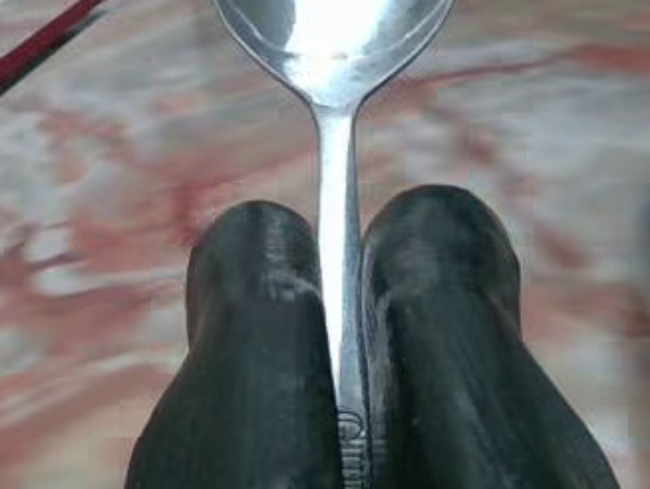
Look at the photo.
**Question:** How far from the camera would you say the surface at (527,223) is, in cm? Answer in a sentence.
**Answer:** Looking through the camera, the surface at (527,223) is about 29.8 cm away.

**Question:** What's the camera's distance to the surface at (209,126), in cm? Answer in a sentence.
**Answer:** Seen from the camera, the surface at (209,126) lies at a depth of 41.3 cm.

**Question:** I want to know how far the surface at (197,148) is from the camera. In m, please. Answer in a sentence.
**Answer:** The surface at (197,148) has a depth from the camera of 0.394 m.

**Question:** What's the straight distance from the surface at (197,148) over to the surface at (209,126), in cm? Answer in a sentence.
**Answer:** The segment joining the surface at (197,148) and the surface at (209,126) has a length of 2.4 cm.

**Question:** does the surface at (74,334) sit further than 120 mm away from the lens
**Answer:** yes

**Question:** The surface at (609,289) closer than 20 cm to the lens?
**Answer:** no

